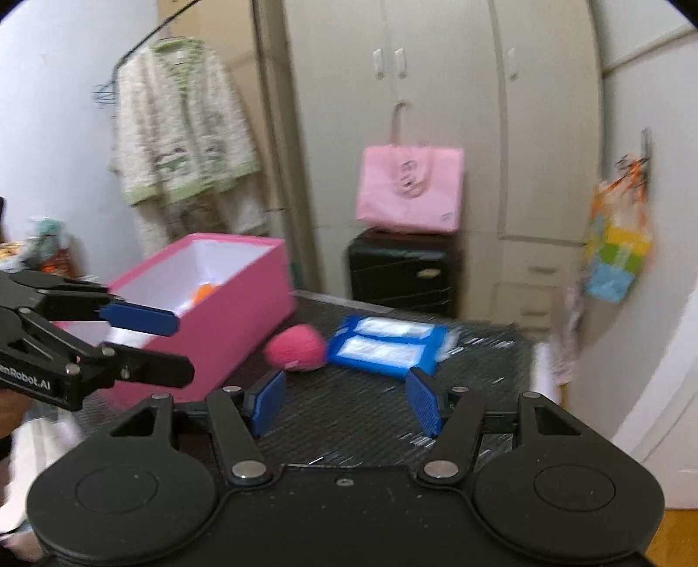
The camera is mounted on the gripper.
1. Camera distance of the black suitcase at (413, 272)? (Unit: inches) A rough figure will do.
37 inches
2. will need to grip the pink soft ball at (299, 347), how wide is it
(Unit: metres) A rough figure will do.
0.05 metres
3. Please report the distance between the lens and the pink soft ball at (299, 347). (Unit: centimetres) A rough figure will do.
36 centimetres
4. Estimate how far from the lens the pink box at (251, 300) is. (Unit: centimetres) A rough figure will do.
39 centimetres
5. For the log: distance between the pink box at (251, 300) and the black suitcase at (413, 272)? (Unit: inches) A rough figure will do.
25 inches
